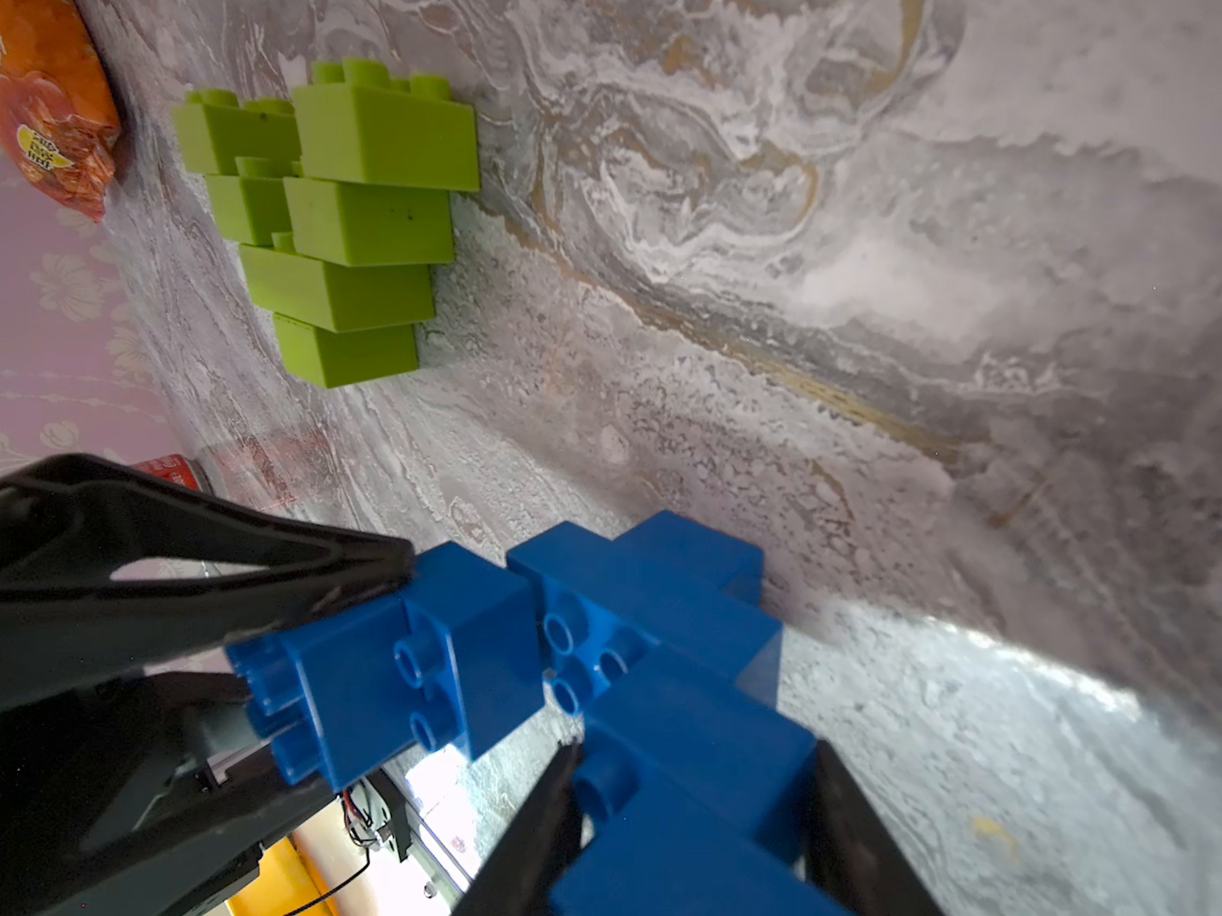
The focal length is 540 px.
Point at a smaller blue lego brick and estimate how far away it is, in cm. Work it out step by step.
Position in the image: (672, 724)
Opposite edges: (585, 730), (811, 769)
Size in the image = √((811 − 585)² + (769 − 730)²) = 229 px
True size ≈ 3.5 cm
Depth = focal length × true size ÷ size in the image = 540 × 3.5 ÷ 229 = 8.3 cm
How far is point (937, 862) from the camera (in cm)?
12.6
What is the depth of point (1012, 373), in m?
0.089
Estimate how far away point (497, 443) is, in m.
0.184
